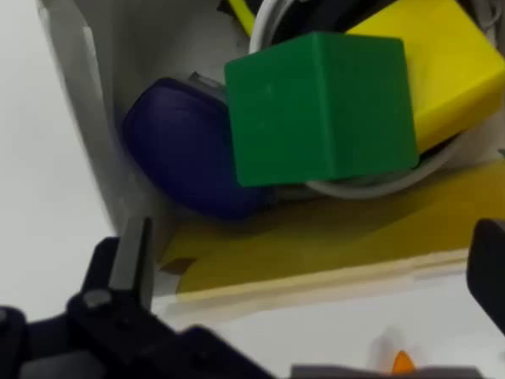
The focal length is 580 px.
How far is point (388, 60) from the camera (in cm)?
21.6
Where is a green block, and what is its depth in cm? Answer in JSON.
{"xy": [318, 94], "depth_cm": 19.5}
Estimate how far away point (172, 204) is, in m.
0.301
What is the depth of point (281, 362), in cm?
33.8
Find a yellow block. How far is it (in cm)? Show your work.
Pixel: (454, 60)
Edge pixels: (398, 0), (474, 125)
Size in pixels = sqrt((474 - 398)^2 + (125 - 0)^2) = 146 px
Physical size: about 6.2 cm
Distance from the camera = focal length * physical size / size in pixels = 580 * 6.2 / 146 = 24.6 cm
